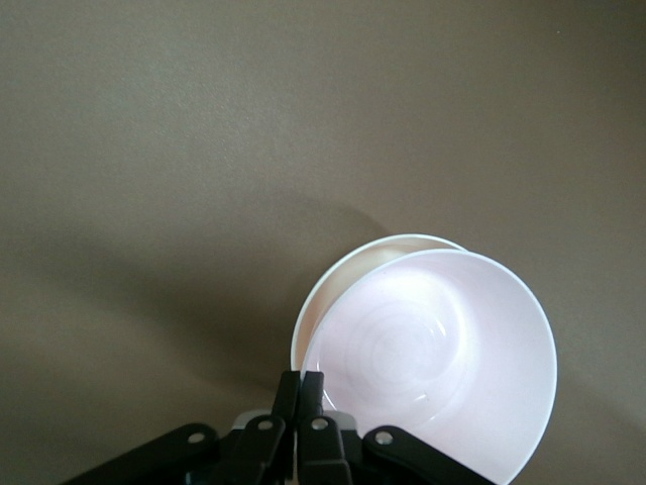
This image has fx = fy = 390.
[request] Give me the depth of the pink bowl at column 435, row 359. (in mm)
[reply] 216
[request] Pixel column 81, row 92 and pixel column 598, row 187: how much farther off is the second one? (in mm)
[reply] 65
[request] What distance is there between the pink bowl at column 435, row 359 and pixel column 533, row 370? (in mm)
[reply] 51
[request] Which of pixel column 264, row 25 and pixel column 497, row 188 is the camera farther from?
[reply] pixel column 497, row 188
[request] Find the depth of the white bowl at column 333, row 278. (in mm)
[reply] 214
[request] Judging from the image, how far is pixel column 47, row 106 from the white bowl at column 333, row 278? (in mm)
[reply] 168
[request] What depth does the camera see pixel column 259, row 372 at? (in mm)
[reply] 230
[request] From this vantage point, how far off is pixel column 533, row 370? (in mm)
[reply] 180
